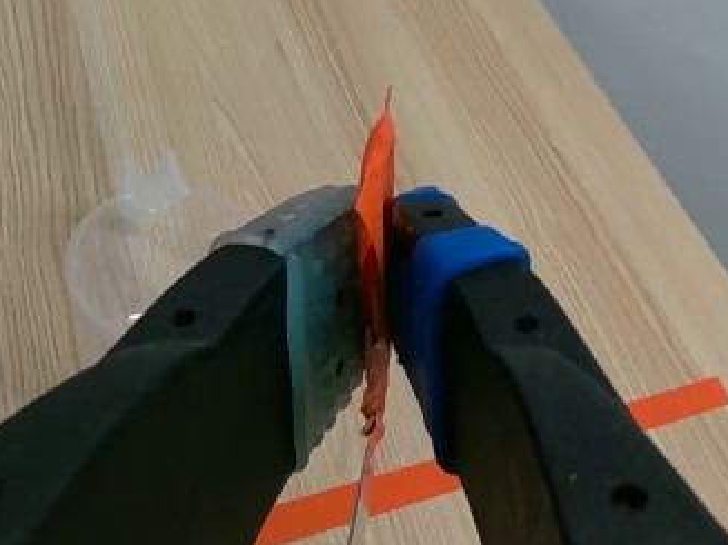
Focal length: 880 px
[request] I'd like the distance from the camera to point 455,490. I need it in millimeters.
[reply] The camera is 475mm from point 455,490.
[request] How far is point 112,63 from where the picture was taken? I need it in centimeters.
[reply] The camera is 60.8cm from point 112,63.
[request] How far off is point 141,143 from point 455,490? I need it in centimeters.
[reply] Around 29.3cm.
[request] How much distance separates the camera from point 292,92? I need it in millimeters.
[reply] Roughly 628mm.
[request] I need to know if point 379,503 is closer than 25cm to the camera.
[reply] no
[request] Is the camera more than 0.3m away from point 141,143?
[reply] yes
